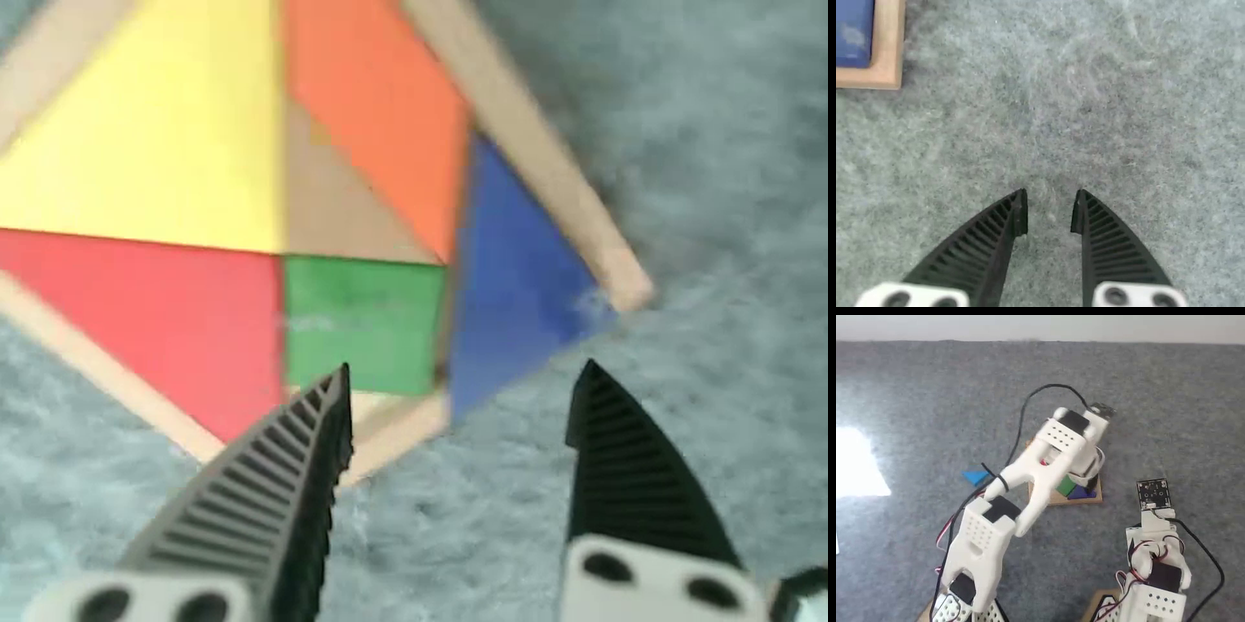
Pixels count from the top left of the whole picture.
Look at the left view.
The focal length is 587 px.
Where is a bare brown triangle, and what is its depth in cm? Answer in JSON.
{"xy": [344, 194], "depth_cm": 11.6}
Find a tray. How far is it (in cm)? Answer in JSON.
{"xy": [544, 156], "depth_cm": 11.0}
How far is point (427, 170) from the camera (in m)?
0.113
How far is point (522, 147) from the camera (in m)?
0.110
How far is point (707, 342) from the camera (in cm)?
13.4
